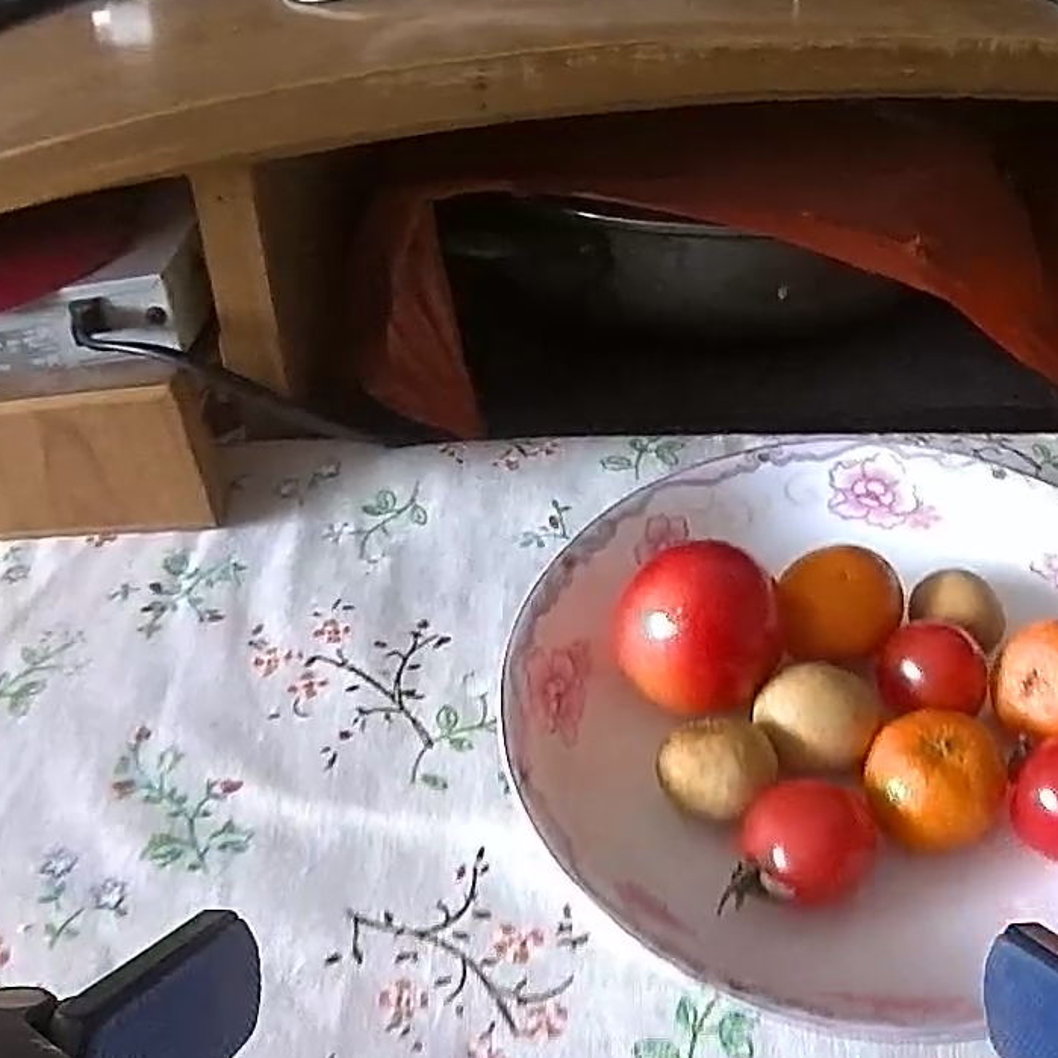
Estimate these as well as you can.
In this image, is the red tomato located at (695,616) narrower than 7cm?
Yes.
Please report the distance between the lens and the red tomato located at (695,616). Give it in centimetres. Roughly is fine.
26cm.
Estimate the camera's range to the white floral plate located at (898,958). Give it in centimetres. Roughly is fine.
24cm.
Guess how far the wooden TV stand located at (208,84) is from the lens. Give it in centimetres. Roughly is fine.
28cm.
